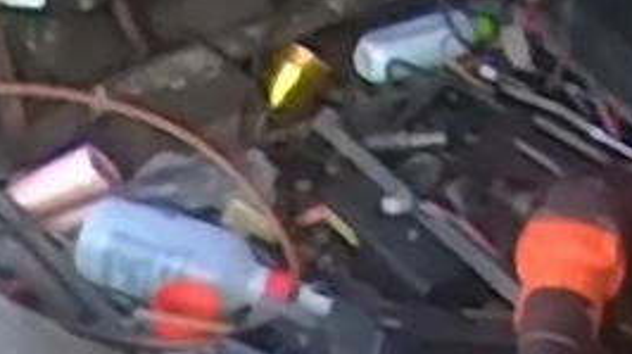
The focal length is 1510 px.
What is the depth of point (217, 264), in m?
1.17
